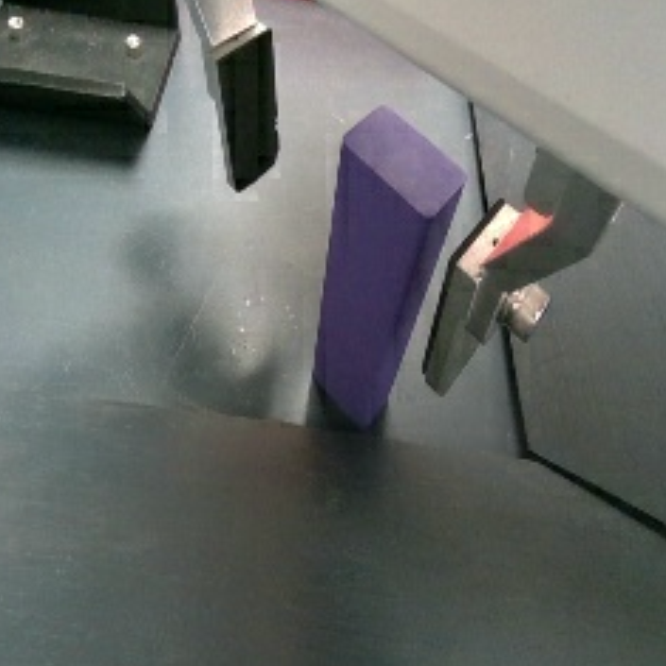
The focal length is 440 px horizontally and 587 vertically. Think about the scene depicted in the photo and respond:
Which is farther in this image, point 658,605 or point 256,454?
point 256,454

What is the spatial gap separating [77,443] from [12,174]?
16.1 centimetres

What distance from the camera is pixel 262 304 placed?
0.724ft

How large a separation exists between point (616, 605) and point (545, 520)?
0.110 ft

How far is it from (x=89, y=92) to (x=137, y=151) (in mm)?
39

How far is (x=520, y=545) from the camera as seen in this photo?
133 mm

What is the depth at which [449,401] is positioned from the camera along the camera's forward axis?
0.210 meters

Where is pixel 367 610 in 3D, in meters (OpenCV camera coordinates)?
(0.008, 0.048, 0.102)

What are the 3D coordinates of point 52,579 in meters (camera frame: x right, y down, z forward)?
(-0.062, 0.041, 0.095)

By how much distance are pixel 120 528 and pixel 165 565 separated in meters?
0.018

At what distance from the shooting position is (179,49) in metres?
0.304

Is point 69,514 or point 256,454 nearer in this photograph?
point 69,514

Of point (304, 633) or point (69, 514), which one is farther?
point (69, 514)

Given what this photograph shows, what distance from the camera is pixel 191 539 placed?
0.113 meters

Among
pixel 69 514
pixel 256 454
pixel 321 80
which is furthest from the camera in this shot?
pixel 321 80

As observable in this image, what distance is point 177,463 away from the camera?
5.66 inches

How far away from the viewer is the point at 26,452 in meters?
0.136

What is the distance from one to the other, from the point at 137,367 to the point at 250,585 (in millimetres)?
123

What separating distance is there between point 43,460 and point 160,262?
0.108m

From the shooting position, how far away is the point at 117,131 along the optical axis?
0.262 metres

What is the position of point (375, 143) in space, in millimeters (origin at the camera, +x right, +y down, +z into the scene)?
(12, -40, 126)

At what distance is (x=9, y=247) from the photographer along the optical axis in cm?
21.6

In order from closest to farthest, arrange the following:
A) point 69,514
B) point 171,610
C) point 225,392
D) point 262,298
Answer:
1. point 171,610
2. point 69,514
3. point 225,392
4. point 262,298
